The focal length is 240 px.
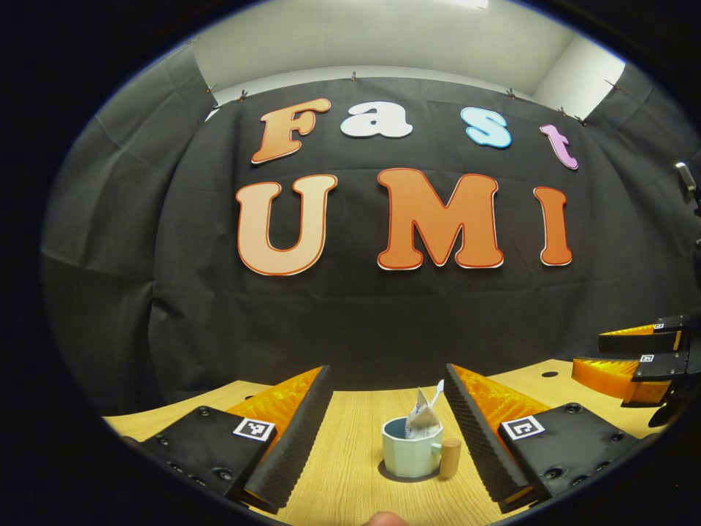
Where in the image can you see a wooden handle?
[450,456]

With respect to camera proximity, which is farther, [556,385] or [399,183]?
[399,183]

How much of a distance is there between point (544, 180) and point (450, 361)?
2.695ft

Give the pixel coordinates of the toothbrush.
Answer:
(438, 391)

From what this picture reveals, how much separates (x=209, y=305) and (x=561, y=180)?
54.79 inches

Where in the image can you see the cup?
(410, 454)

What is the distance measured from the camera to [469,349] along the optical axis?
23.08 inches

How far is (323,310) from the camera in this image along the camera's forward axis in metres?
0.638

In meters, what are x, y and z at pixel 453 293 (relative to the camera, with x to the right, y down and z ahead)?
(0.290, 0.098, 0.615)

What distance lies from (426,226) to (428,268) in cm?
13.7

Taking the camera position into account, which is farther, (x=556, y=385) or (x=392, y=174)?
(x=392, y=174)

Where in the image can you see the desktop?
[349,475]

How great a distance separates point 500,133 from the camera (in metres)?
0.646

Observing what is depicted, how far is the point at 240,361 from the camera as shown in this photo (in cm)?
64.3

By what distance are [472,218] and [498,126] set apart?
0.519m

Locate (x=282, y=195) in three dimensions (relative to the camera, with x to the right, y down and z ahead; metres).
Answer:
(-0.222, -0.243, 0.703)

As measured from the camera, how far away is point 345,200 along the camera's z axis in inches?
26.52

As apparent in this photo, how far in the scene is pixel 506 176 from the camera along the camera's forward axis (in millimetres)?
634

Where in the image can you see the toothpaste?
(423, 421)

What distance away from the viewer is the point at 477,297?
0.606m

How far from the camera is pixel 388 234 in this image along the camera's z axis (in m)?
0.648
